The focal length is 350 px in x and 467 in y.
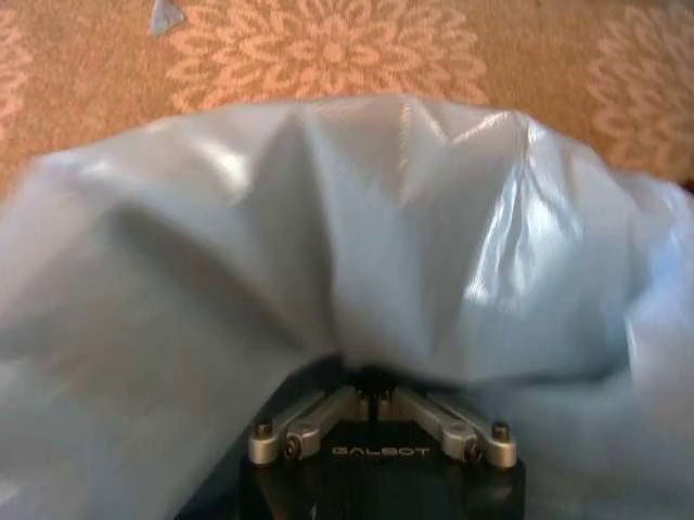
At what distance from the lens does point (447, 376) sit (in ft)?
0.413

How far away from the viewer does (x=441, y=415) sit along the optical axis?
123mm

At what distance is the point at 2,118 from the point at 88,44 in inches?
4.80

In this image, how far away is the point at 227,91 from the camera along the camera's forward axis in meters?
0.467

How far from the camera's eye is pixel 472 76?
0.516 m

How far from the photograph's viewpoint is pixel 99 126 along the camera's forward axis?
1.412ft

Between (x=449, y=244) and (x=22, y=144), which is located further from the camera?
(x=22, y=144)

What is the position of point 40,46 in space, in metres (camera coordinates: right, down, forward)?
(-0.412, -0.216, 0.465)

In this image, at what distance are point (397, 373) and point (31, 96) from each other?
21.50 inches

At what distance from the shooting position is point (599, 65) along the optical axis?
54.7cm

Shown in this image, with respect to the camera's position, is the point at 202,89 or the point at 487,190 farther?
the point at 202,89

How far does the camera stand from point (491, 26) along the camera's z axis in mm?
558

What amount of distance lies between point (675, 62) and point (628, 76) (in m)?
0.094

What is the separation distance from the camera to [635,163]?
1.589ft

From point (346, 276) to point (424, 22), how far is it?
530mm

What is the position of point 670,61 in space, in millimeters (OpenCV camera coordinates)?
(508, -243, 564)

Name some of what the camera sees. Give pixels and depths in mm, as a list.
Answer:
- bag (347, 249): 112 mm
